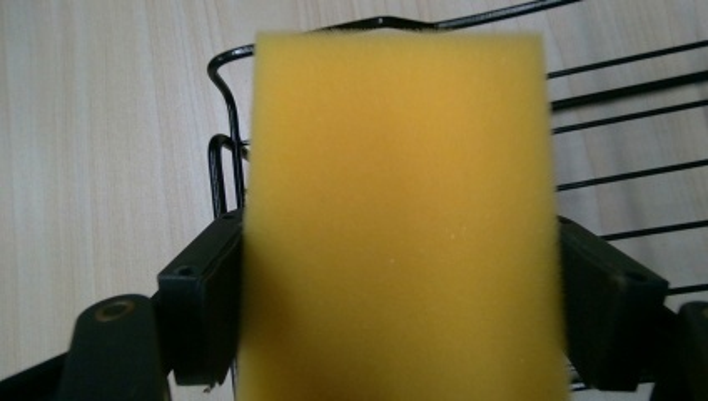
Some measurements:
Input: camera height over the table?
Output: ~6.0 inches
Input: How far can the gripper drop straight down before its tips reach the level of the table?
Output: ~1.6 inches
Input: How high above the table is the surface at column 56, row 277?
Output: ~0.0 inches
